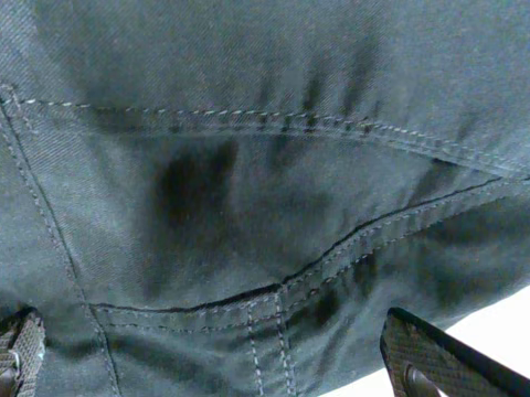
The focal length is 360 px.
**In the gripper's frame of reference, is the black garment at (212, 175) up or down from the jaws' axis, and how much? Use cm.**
up by 3.5 cm

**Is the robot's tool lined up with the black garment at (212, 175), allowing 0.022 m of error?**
no

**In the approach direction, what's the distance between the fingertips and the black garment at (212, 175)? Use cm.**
1.9 cm

